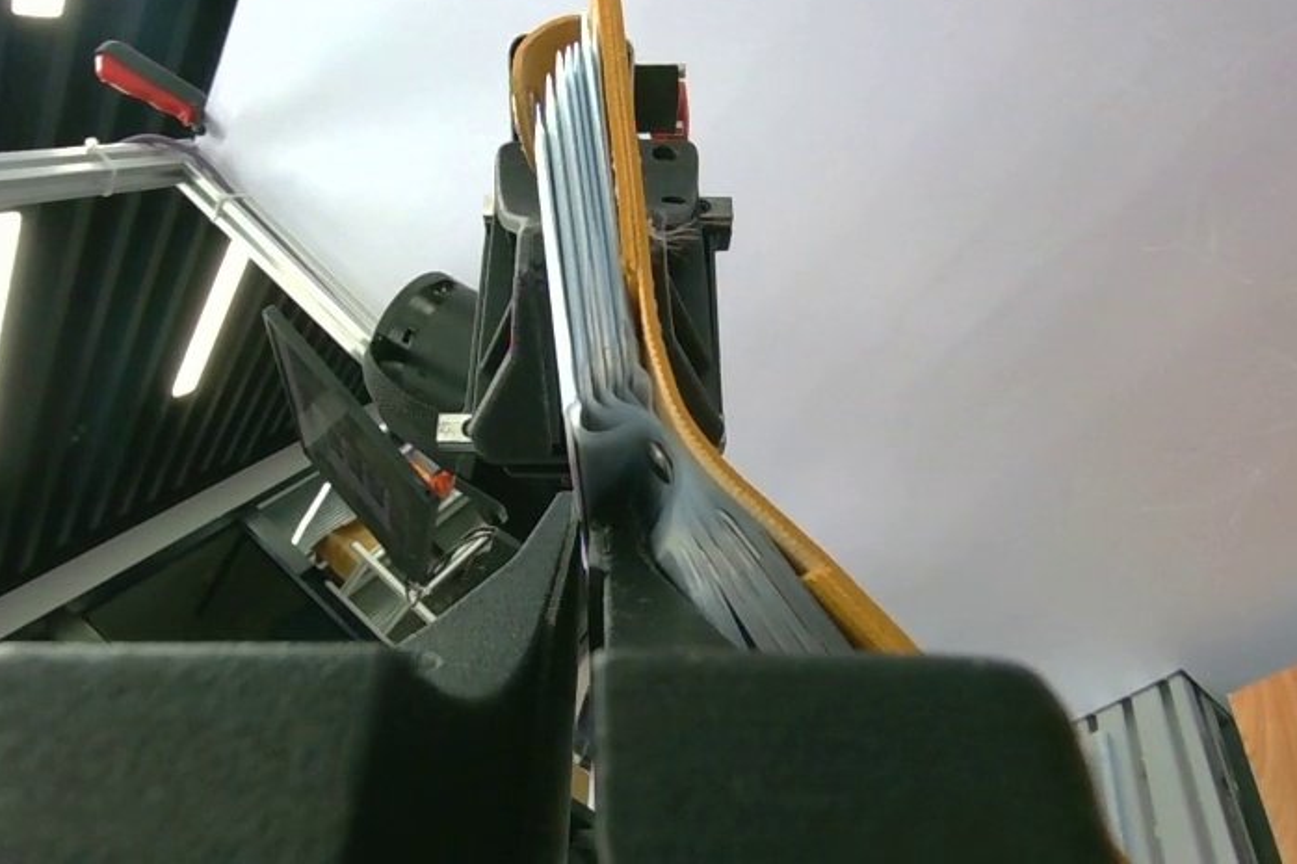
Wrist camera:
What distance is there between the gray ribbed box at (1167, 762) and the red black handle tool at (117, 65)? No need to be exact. Around 1007 millimeters.
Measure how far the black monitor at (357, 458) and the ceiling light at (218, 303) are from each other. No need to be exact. Around 2873 millimeters.
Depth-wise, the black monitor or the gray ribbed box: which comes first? The gray ribbed box.
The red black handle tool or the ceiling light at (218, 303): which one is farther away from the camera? The ceiling light.
